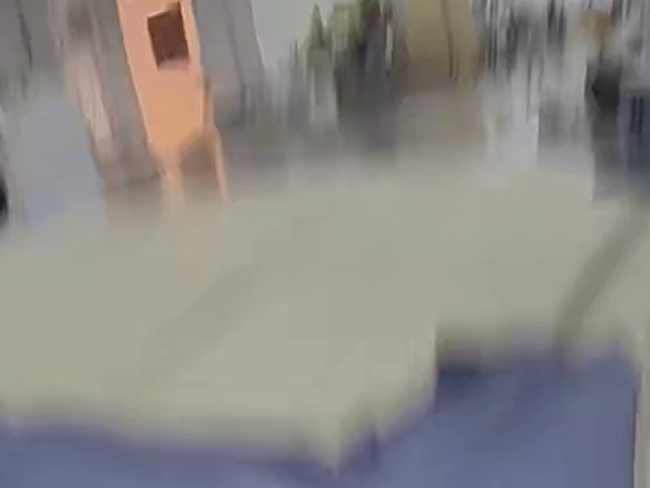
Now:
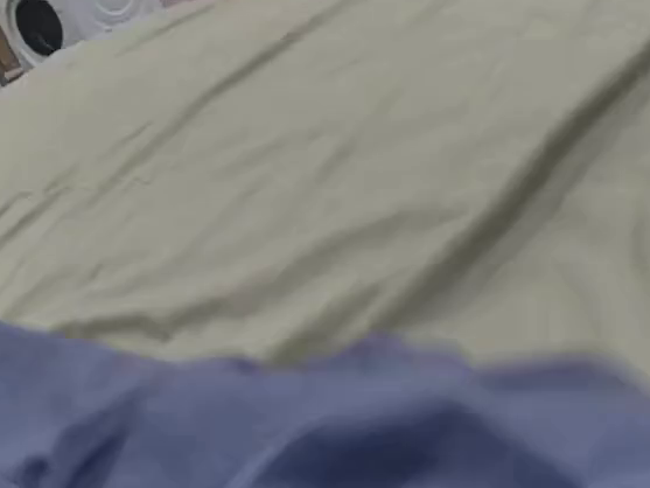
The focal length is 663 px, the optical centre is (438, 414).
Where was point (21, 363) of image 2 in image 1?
out of view
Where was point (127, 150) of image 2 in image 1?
[104, 381]
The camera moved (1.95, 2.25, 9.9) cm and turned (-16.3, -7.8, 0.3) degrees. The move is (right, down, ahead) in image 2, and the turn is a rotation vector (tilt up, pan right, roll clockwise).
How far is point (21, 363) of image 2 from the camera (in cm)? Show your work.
Same point in image 1: out of view, so can't triangulate
Depth ≈ 26.9 cm
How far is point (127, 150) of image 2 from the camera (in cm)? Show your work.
Same point in image 1: (104, 381)
Lens distortion: too large to triangulate
Depth ≈ 48.0 cm
